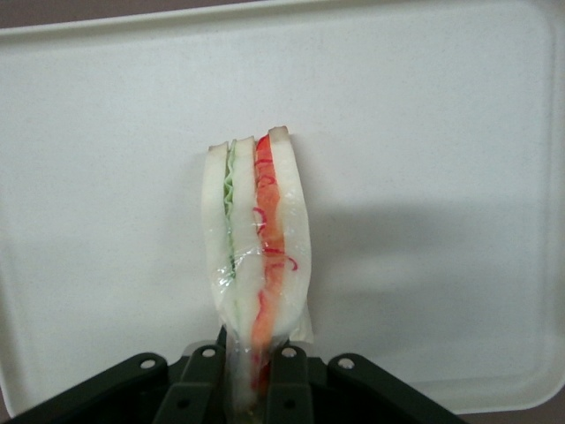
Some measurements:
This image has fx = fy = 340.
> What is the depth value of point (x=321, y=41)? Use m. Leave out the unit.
0.201
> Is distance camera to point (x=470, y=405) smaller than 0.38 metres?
Yes
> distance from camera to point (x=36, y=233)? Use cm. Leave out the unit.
22.2
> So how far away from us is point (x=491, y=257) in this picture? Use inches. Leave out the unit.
8.7
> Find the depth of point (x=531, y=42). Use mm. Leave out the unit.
200
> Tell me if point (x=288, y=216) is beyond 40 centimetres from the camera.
No
